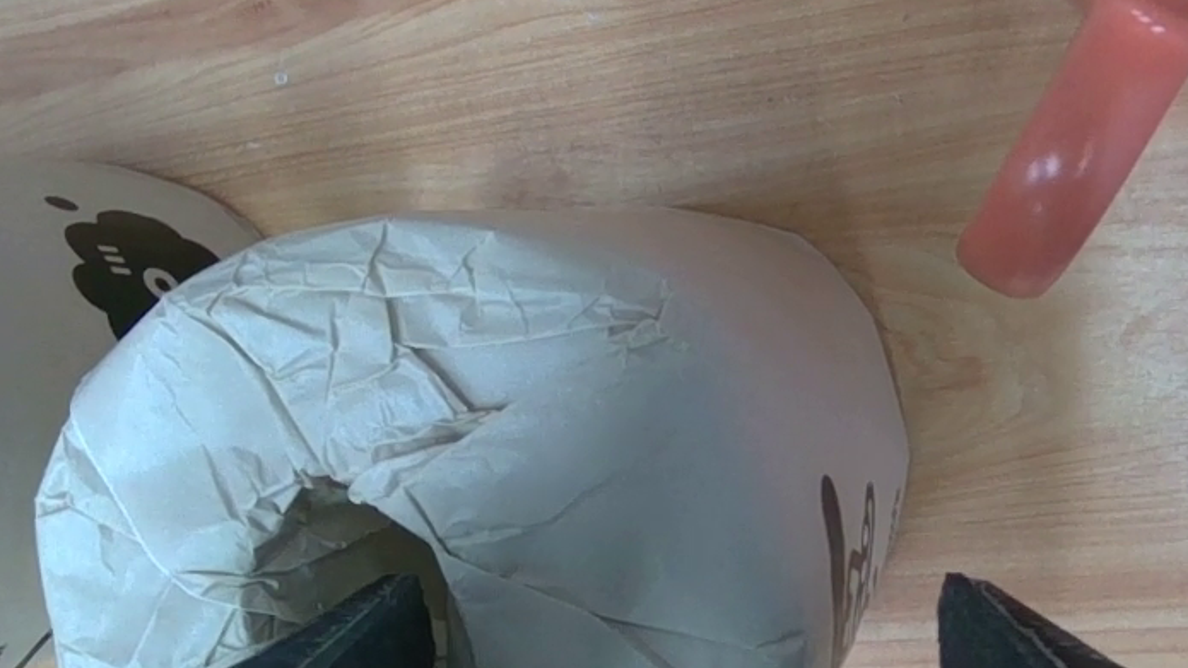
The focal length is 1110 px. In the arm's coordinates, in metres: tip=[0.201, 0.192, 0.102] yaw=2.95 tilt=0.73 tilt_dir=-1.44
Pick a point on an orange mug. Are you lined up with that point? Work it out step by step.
Orange mug: at (1120, 79)
Spot straight below the gripper: (678, 609)
Gap right in the image: about 0.052 m
Gap up in the image: about 0.066 m
Image right, in the arm's axes = (cos(yaw), sin(yaw)) = (cos(2.95), sin(2.95)) = (-0.982, 0.190)
Image up, in the arm's axes = (-sin(yaw), cos(yaw)) = (-0.190, -0.982)
Move = gap right * image right + gap up * image up = 0.052 * (-0.982, 0.190) + 0.066 * (-0.190, -0.982) = (-0.064, -0.055) m
Target = tip + move = (0.201, 0.192) + (-0.064, -0.055) = (0.137, 0.137) m
Length of the move = sqrt((-0.064)^2 + (-0.055)^2) = 0.084 m
Lined up (within 0.02 m)? 0.084 >= 0.02, so no
